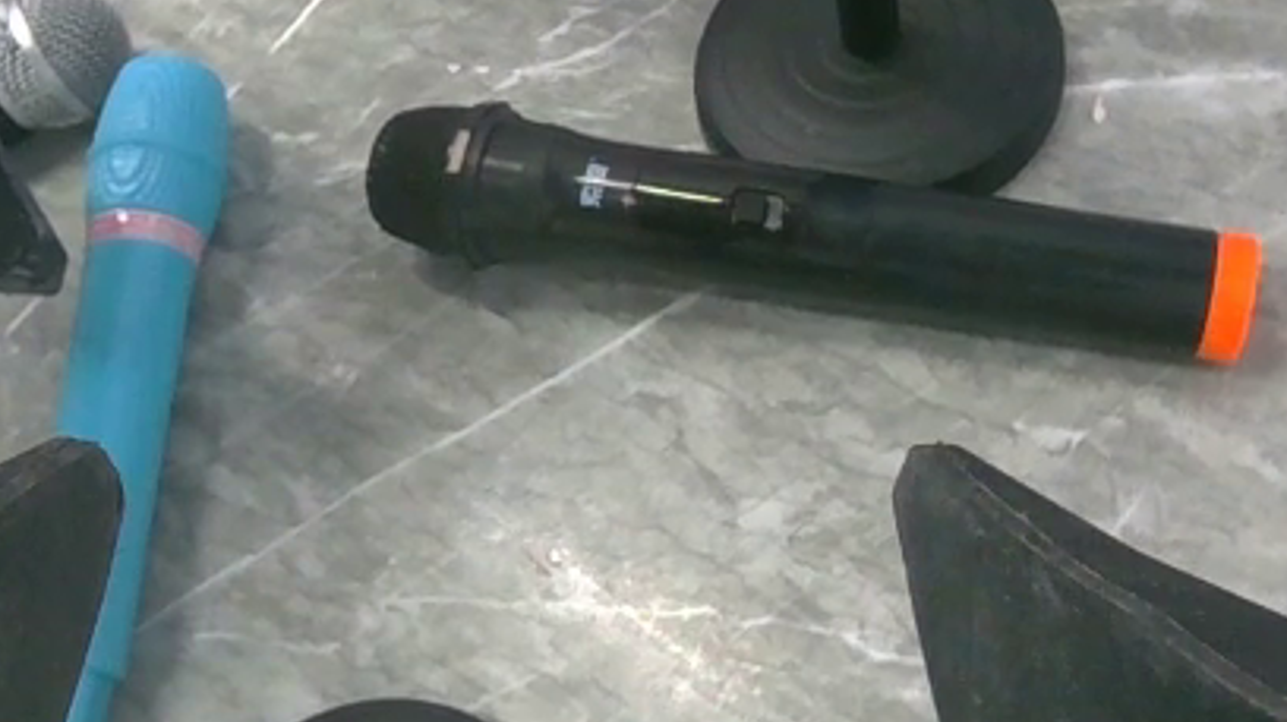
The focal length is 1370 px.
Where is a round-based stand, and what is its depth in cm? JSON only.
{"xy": [928, 118], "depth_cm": 39.1}
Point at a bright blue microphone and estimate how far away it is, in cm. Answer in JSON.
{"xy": [156, 159], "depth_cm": 43.4}
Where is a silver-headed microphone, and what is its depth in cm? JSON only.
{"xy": [55, 48], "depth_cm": 46.7}
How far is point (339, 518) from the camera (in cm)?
40.3
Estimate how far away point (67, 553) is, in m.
0.14
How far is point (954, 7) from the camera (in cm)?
40.6
